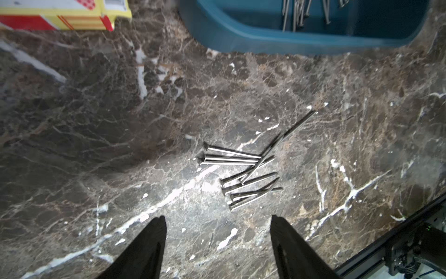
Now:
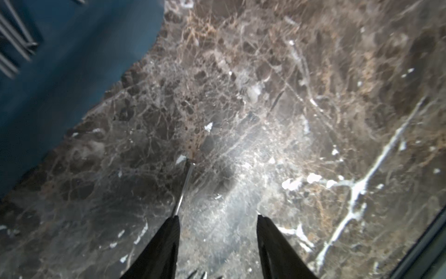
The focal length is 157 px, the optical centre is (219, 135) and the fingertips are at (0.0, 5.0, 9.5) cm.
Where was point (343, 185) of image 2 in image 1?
[349, 185]
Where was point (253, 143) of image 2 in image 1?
[334, 128]
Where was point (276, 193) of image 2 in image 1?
[327, 161]
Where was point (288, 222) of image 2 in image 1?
[322, 184]
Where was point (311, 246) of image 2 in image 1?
[322, 209]
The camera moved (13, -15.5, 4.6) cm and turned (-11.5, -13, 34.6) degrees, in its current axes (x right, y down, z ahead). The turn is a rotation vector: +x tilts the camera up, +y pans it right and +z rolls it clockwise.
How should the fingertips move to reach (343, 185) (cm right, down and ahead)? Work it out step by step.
Same point in image 1: (349, 185)
Lens distortion: small
Corrected for the turn = (349, 185) rotated by (11.5, 13, -34.6) degrees = (422, 45)
Parallax in y = 45 - 185 = -140 px
Pixels from centre = 45 - 135 = -90 px
Depth = (focal length * move down - pixels from centre * move ahead) / parallax = (157 * (-15.5) - (-90) * 4.6) / (-140) = (-2433.5 - (-414)) / (-140) = -2019.5 / (-140) = 14.4 cm
Right of the camera: about 11.5 cm
Down from the camera: about 4.3 cm
Offset = (right, down, depth) - fingertips = (11.5, 4.3, 14.4) - (0.0, 5.0, 9.5) = (11.5, -0.7, 4.9) cm
Between the fingers? no
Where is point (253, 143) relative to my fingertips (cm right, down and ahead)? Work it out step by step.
Same point in image 1: (334, 128)
Lens distortion: small
Corrected for the turn = (334, 128) rotated by (11.5, 13, -34.6) degrees = (367, -7)
Parallax in y = -7 - 143 = -150 px
Pixels from centre = -7 - 135 = -142 px
Depth = (focal length * move down - pixels from centre * move ahead) / parallax = (157 * (-15.5) - (-142) * 4.6) / (-150) = (-2433.5 - (-653.2)) / (-150) = -1780.3 / (-150) = 11.9 cm
Right of the camera = (x - centre x) * depth / focal length = (253 - 219) * 11.9 / 157 = 2.6 cm
Down from the camera = (y - centre y) * depth / focal length = (143 - 135) * 11.9 / 157 = 0.6 cm
Offset = (right, down, depth) - fingertips = (2.6, 0.6, 11.9) - (0.0, 5.0, 9.5) = (2.6, -4.4, 2.4) cm
Between the fingers? no
